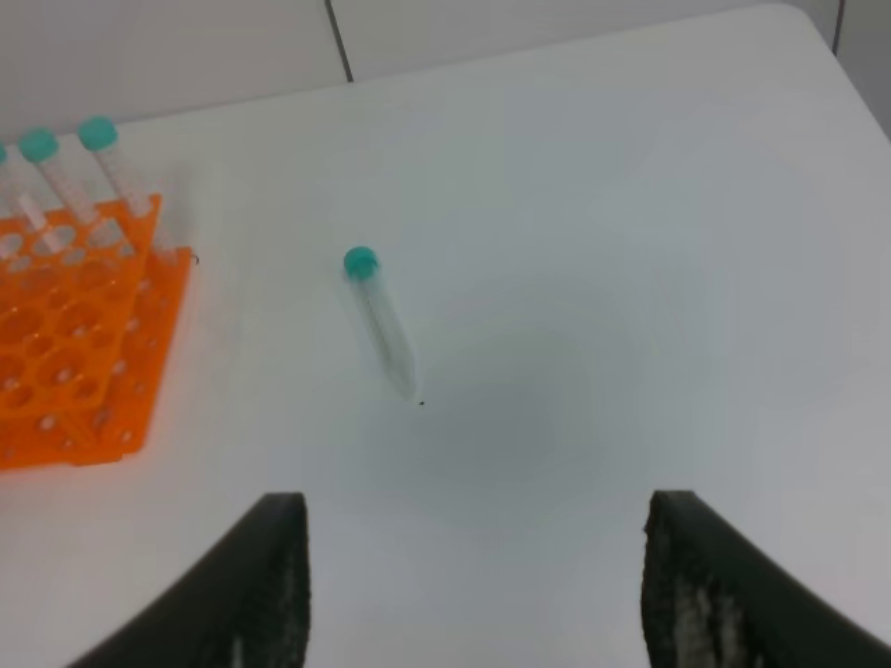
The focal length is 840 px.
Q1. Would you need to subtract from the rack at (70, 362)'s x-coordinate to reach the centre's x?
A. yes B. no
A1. B. no

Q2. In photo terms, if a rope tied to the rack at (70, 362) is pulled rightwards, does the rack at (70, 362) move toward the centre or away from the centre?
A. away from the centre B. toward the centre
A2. B. toward the centre

